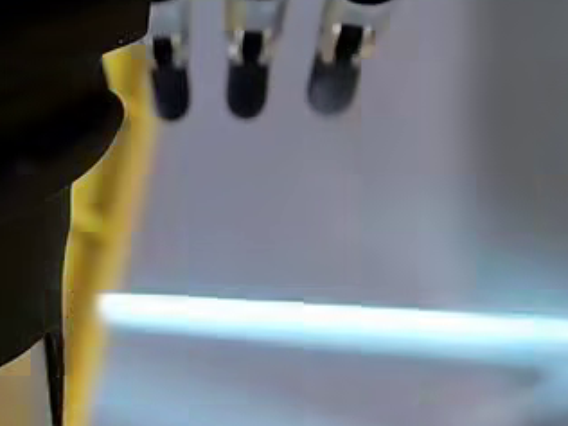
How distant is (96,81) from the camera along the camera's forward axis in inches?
2.66

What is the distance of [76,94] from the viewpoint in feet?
0.210

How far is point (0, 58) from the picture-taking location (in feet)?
0.164

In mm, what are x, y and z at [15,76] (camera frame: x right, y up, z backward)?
(-28, 14, -53)

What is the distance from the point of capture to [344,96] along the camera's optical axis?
178 mm

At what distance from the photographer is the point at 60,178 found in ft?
0.200

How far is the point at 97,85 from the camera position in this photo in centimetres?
6.8

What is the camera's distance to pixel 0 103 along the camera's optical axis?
0.177ft

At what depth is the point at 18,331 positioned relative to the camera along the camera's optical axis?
70 millimetres

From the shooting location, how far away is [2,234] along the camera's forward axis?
2.36 inches

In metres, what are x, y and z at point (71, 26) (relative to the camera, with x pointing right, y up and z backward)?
(-0.024, 0.021, -0.058)
